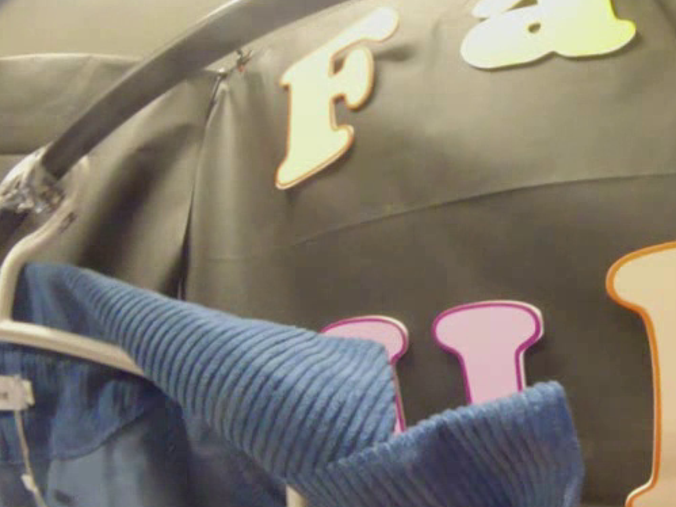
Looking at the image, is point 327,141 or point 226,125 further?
point 226,125

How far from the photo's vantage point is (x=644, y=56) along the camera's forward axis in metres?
0.398

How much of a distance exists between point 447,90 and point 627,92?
0.773ft

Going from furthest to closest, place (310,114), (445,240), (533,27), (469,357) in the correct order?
(310,114), (533,27), (445,240), (469,357)

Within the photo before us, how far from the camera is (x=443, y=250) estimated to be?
0.466 m

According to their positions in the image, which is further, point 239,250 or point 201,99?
point 201,99

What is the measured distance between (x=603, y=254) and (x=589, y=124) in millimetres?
177

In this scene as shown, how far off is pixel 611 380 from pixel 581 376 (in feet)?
0.096

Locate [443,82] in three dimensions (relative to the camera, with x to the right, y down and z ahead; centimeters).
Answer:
(12.2, -27.9, 56.4)

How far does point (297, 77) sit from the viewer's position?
797 mm

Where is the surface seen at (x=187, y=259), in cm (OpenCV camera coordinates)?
(-28.6, -0.2, 79.3)

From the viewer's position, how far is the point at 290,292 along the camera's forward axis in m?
0.610

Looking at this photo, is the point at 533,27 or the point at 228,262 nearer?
the point at 533,27

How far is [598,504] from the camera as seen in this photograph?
0.981ft

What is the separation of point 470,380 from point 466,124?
1.137ft

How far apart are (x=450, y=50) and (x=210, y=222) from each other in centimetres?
50.8

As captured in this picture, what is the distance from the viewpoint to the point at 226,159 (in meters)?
0.841

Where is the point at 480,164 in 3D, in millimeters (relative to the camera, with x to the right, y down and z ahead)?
(151, -119, 470)

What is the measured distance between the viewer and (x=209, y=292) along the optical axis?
73.0cm

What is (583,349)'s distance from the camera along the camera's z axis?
0.342 metres

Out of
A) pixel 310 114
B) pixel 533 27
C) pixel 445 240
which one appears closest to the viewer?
pixel 445 240

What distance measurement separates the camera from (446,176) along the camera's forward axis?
0.493 metres

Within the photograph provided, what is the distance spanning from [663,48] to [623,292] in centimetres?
39.0
